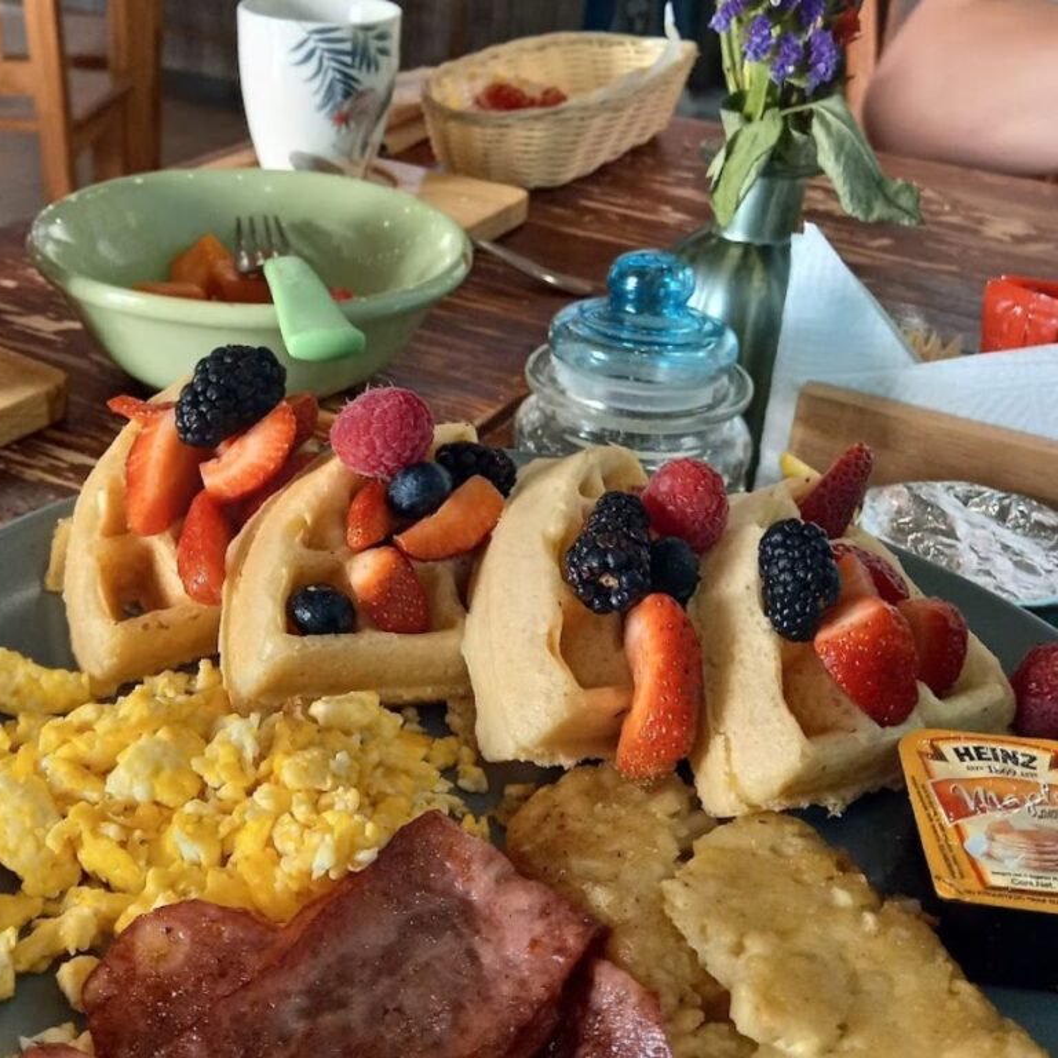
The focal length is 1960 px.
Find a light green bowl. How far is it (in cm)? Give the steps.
Pixel: (212, 199)
Edges: (35, 262), (466, 267)
Size in the image = √((466 - 35)² + (267 - 262)²) = 431 px
Actual size ≈ 16.0 cm
Depth = focal length × actual size / size in the image = 1960 × 16.0 / 431 = 72.8 cm
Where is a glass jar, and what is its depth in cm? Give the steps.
Pixel: (639, 374)
Edges: (535, 351), (750, 400)
Size in the image = √((750 - 535)² + (400 - 351)²) = 221 px
Actual size ≈ 7.2 cm
Depth = focal length × actual size / size in the image = 1960 × 7.2 / 221 = 63.9 cm
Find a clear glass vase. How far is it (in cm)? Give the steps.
Pixel: (750, 274)
Edges: (750, 474), (766, 167)
Size in the image = √((766 - 750)² + (474 - 167)²) = 307 px
Actual size ≈ 10.7 cm
Depth = focal length × actual size / size in the image = 1960 × 10.7 / 307 = 68.3 cm
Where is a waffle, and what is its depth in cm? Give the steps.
Pixel: (795, 690)
Edges: (693, 599), (898, 777)
Size in the image = √((898 - 693)² + (777 - 599)²) = 271 px
Actual size ≈ 7.4 cm
Depth = focal length × actual size / size in the image = 1960 × 7.4 / 271 = 53.5 cm
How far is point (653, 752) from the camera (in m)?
0.530
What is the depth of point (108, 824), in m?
0.527
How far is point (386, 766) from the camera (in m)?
0.549
